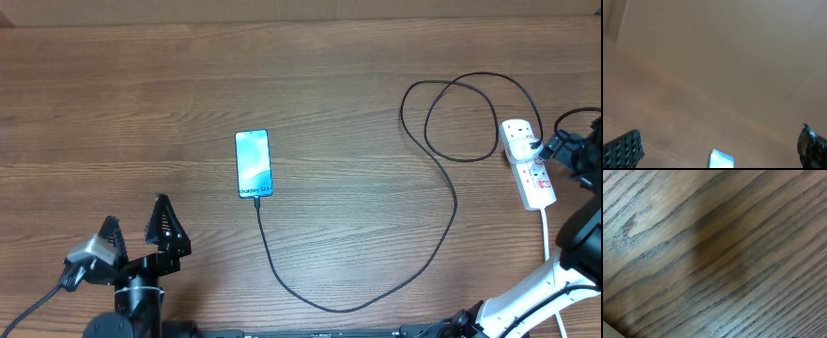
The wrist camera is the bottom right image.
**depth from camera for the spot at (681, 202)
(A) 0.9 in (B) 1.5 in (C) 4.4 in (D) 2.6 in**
C

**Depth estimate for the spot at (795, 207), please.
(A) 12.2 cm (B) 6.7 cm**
A

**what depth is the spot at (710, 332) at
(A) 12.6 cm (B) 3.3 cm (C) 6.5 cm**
A

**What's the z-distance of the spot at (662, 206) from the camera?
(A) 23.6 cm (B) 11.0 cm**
B

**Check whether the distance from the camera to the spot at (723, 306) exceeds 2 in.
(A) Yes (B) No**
A

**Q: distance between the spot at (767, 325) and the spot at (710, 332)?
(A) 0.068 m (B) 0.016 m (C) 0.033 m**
C

